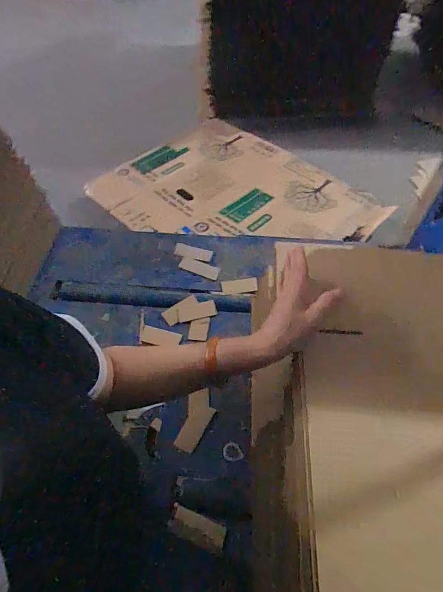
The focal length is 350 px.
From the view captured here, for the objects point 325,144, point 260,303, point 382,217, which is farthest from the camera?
point 325,144

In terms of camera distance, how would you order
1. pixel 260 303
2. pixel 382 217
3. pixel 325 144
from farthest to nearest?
1. pixel 325 144
2. pixel 382 217
3. pixel 260 303

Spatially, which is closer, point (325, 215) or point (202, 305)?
point (202, 305)

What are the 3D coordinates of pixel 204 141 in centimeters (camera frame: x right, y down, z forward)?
(-8.2, -76.4, 172.4)

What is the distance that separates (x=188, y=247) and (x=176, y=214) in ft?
3.066

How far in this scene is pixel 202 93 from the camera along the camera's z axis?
1.558m

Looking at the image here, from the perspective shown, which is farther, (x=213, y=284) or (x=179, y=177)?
(x=179, y=177)

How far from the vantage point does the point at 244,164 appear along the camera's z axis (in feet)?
5.764

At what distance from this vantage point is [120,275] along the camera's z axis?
2.472ft

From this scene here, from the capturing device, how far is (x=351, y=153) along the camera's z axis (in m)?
1.881

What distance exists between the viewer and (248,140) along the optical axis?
1.767 metres

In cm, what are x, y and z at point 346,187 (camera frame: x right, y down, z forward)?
(59.0, -51.3, 164.6)

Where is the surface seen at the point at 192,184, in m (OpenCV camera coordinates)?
(-0.148, -0.569, 1.778)

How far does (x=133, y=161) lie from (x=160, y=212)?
30.2 centimetres

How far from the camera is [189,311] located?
2.313 feet

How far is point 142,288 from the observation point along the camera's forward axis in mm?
740

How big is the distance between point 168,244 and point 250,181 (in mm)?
1096

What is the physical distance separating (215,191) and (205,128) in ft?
0.977

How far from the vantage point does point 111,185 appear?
1666 mm

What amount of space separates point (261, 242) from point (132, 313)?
324 millimetres

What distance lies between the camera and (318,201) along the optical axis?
65.44 inches

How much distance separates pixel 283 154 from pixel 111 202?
87.1cm

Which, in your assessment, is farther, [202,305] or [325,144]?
[325,144]
